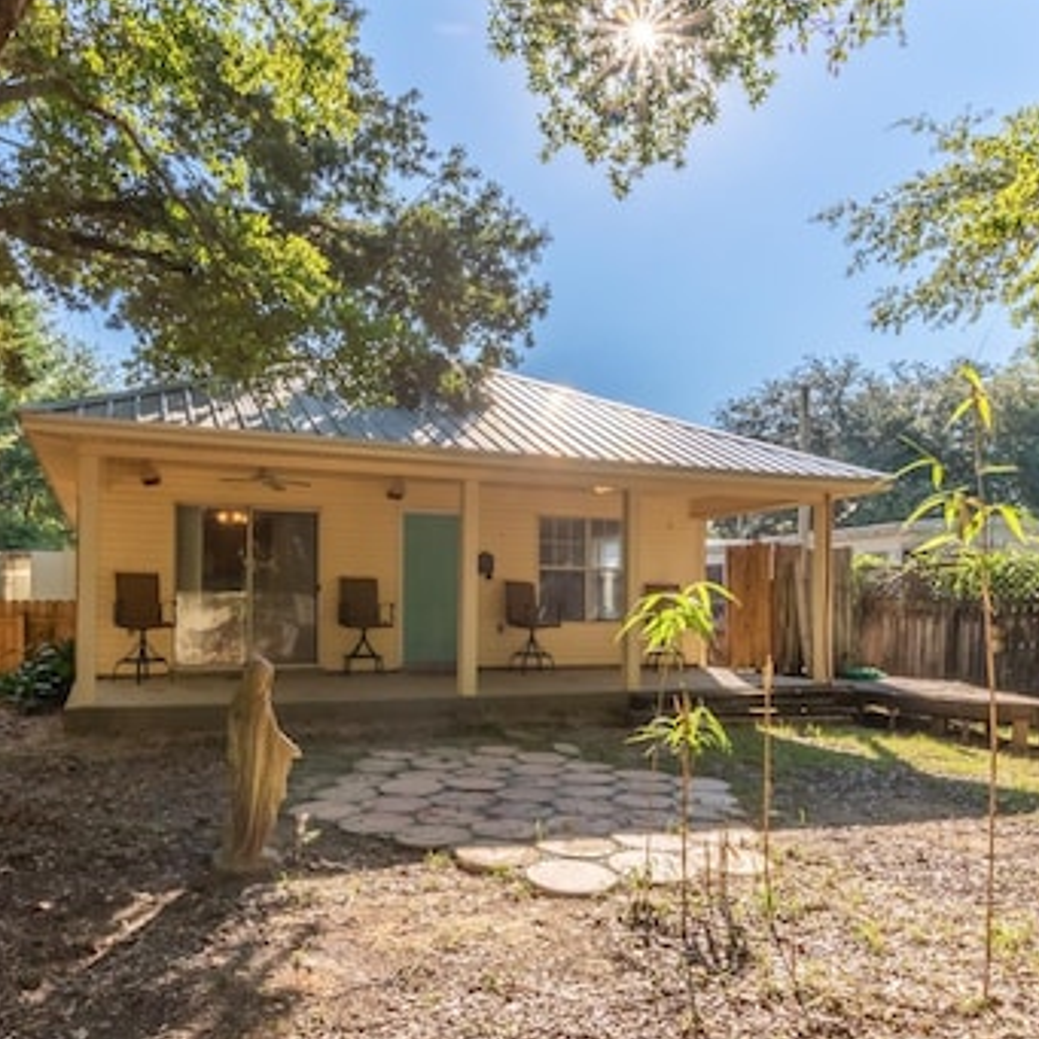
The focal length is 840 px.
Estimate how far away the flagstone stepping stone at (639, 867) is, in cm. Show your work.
Edges: (609, 865), (679, 868)
Real span ≈ 34.4 cm
Span in the image = √((679 − 609)² + (868 − 865)²) = 70 px
Depth = focal length × real span / span in the image = 840 × 34.4 / 70 = 412.8 cm
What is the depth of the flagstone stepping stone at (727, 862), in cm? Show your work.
Edges: (687, 859), (759, 864)
Real span ≈ 35.2 cm
Span in the image = √((759 − 687)² + (864 − 859)²) = 72 px
Depth = focal length × real span / span in the image = 840 × 35.2 / 72 = 410.7 cm
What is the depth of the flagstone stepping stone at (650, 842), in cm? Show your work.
Edges: (611, 837), (681, 846)
Real span ≈ 37.5 cm
Span in the image = √((681 − 611)² + (846 − 837)²) = 71 px
Depth = focal length × real span / span in the image = 840 × 37.5 / 71 = 443.7 cm
